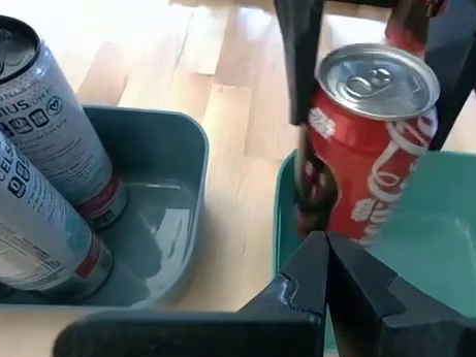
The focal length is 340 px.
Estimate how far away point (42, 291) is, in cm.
20.7
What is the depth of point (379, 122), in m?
0.134
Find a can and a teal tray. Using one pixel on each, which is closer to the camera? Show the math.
Can: at (367, 134), depth ≈ 13.6 cm
Teal tray: at (453, 241), depth ≈ 31.0 cm
Comparison: 13.6 < 31.0
Closer to the camera: can
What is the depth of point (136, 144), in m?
0.273
